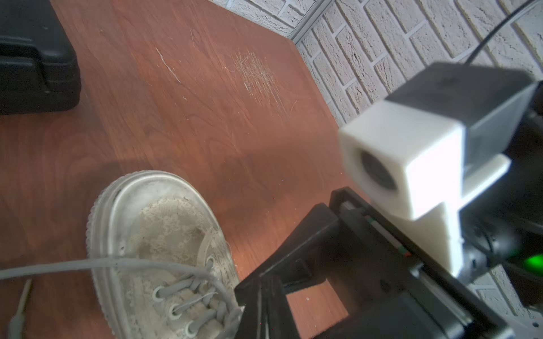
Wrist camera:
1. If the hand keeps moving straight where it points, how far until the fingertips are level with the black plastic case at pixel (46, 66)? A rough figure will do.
Roughly 0.08 meters ahead of the tips.
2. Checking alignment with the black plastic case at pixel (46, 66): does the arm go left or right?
Looks like left.
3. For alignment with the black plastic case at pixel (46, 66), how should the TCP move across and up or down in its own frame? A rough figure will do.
Shift 0.15 meters to the left and 0.09 meters up.
